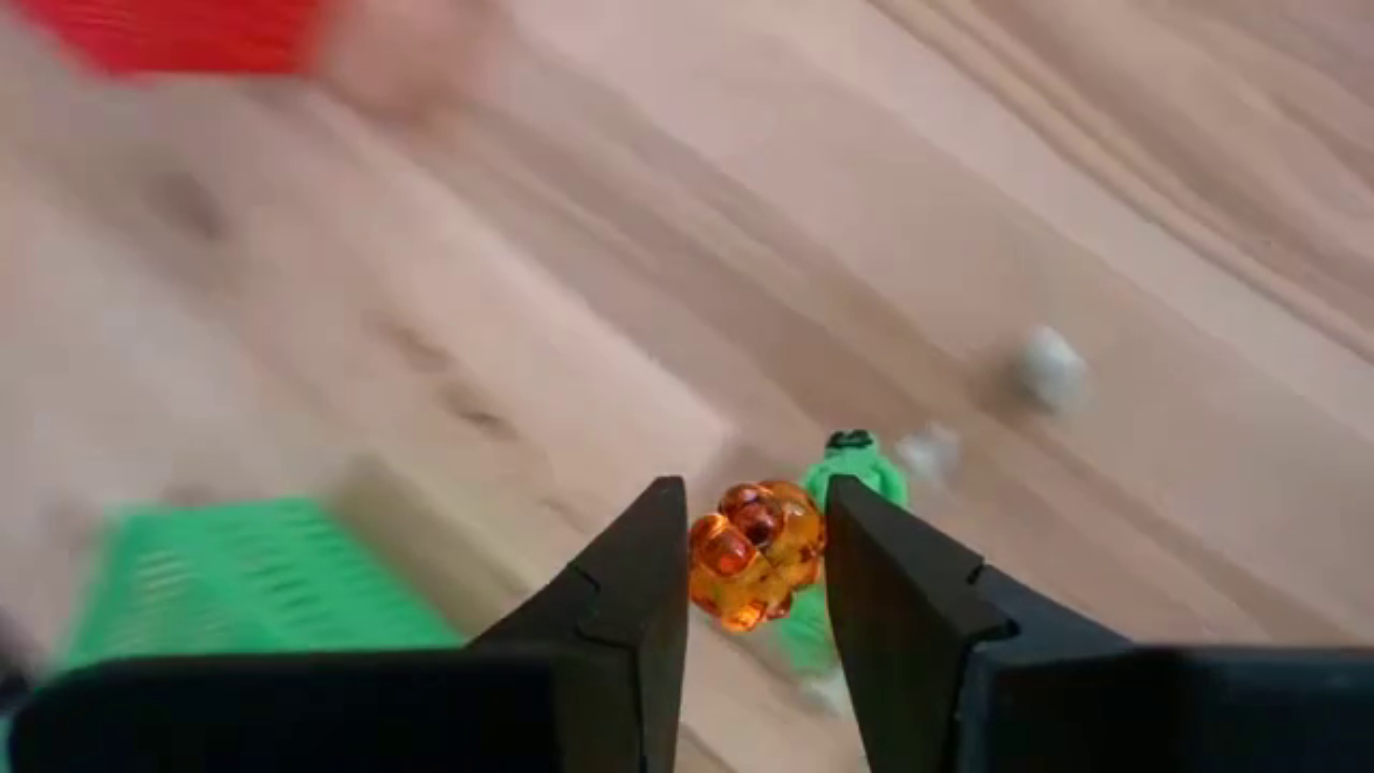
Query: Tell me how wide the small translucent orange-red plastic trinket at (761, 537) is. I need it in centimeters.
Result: approximately 2.3 centimeters
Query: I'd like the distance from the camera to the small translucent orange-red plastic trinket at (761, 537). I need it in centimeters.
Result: approximately 10.2 centimeters
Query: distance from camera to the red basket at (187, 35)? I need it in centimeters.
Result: approximately 17.7 centimeters
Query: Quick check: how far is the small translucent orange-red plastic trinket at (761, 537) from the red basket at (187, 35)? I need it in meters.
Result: approximately 0.195 meters
